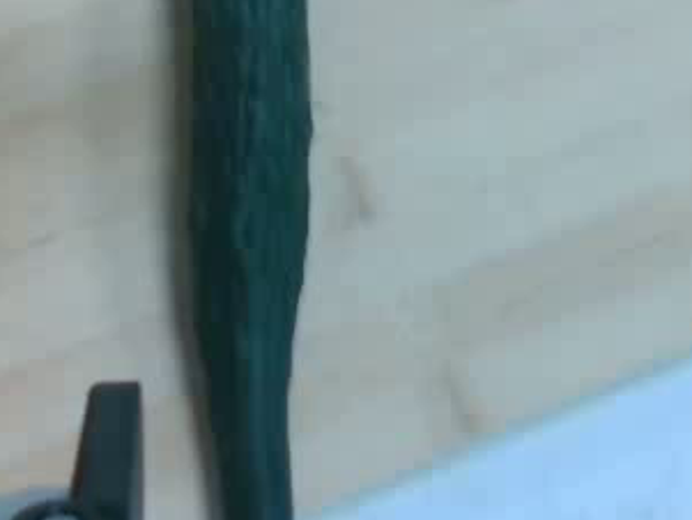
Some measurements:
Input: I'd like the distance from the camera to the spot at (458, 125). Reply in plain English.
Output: Depth: 43 centimeters.
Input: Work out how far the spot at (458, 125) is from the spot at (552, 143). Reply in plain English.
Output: Approximately 3 centimeters.
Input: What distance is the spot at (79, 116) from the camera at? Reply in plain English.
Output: The camera is 41 centimeters from the spot at (79, 116).
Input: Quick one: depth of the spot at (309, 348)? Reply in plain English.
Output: It's about 41 centimeters away.
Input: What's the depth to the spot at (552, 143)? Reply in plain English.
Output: Its depth is about 43 centimeters.
